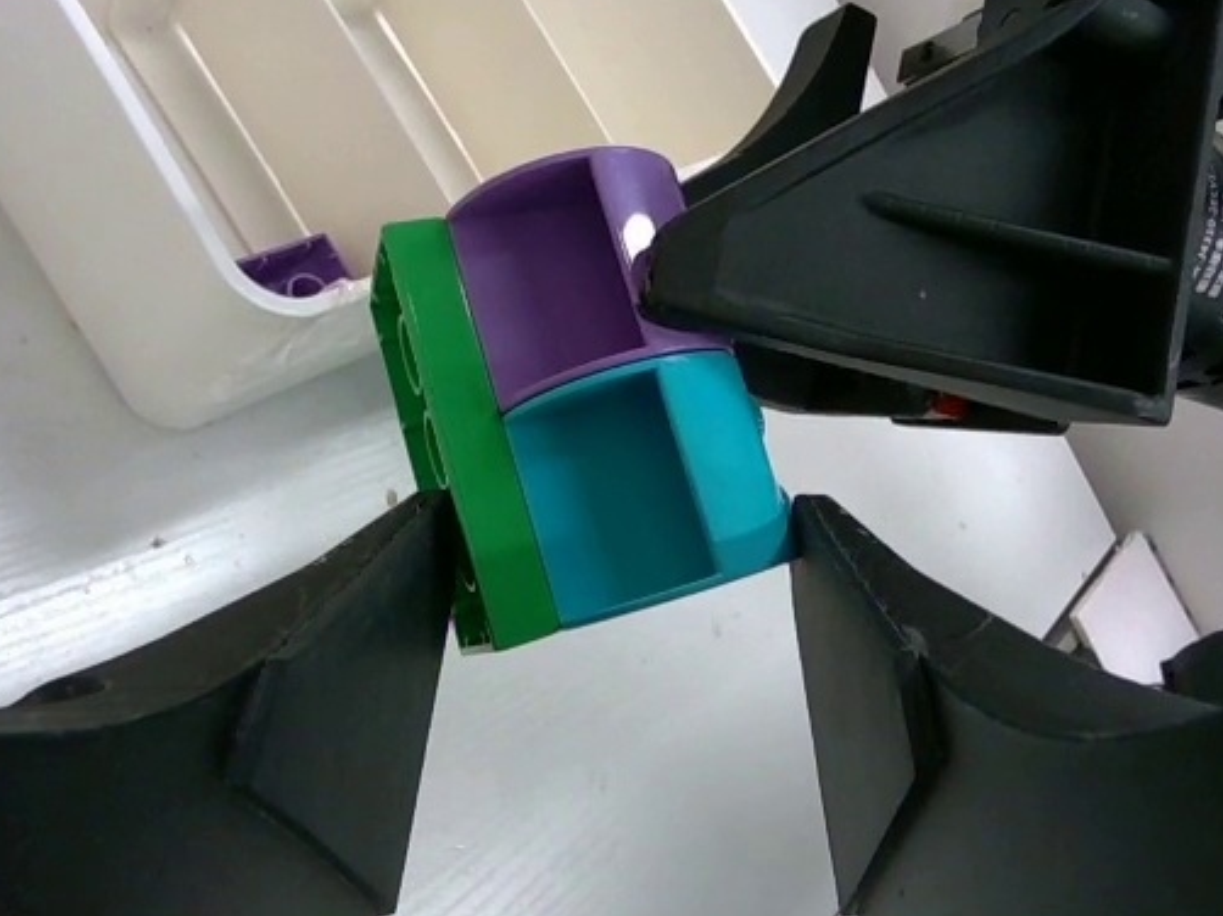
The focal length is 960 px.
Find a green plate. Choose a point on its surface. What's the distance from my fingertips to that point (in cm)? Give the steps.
Where the fingertips would meet: at (637, 514), depth ~ 14.9 cm
Green plate: at (429, 342), depth ~ 13.1 cm
Ahead = object depth - fingertip depth = 13.1 - 14.9 = -1.8 cm
Right of the fingertips ~ -2.8 cm
Down from the fingertips ~ -2.6 cm
Distance = sqrt(ahead**2 + right**2 + down**2) = sqrt((-1.8)**2 + (-2.8)**2 + (-2.6)**2) = 4.2 cm
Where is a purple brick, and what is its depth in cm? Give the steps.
Location: (554, 232)
Opposite edges: (549, 158), (610, 366)
Apparent span = sqrt((610 - 549)**2 + (366 - 158)**2) = 217 px
Actual span ~ 3.0 cm
Distance from the camera = focal length * actual span / apparent span = 960 * 3.0 / 217 = 13.3 cm
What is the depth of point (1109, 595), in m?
0.658
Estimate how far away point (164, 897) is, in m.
0.063
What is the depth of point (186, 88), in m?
0.300
